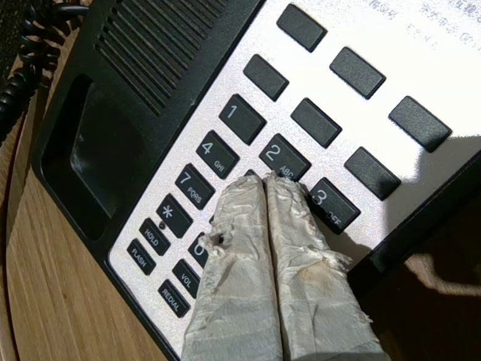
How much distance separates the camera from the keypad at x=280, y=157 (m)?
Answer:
0.122 metres.
